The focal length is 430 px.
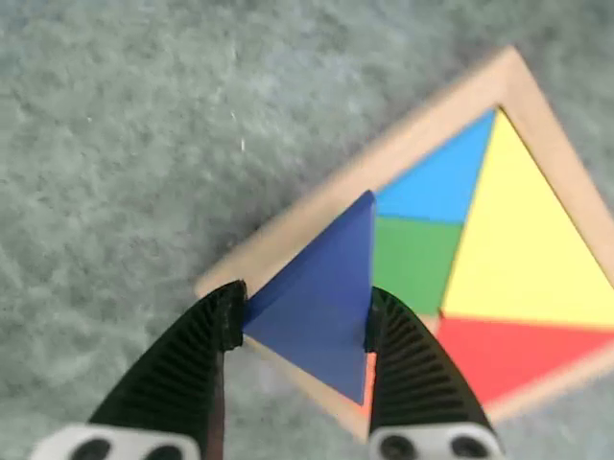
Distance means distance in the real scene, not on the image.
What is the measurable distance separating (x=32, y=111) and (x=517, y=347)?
0.187 meters

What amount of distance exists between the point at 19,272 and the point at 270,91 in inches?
4.42

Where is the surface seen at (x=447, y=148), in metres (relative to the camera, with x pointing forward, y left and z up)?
(0.129, -0.039, 0.025)

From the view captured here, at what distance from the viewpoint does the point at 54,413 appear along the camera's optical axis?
0.190 meters

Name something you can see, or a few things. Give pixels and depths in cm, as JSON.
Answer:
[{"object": "square wooden tray", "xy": [422, 133], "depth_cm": 12.7}]

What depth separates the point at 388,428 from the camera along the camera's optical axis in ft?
0.259

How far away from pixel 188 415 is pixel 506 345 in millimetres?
133

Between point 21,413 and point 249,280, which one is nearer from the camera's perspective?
point 249,280

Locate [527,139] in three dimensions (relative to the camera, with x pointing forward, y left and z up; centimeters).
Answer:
(12.9, -6.2, 2.7)

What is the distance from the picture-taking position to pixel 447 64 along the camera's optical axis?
121mm

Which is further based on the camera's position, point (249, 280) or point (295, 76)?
point (249, 280)

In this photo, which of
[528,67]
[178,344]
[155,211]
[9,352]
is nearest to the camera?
[178,344]

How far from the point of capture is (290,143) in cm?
13.2

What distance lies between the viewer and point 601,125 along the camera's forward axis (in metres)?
0.129

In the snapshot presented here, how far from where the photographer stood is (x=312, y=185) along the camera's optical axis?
0.454 feet

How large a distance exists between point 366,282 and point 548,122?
0.234 ft

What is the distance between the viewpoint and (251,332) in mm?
126

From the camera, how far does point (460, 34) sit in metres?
0.117
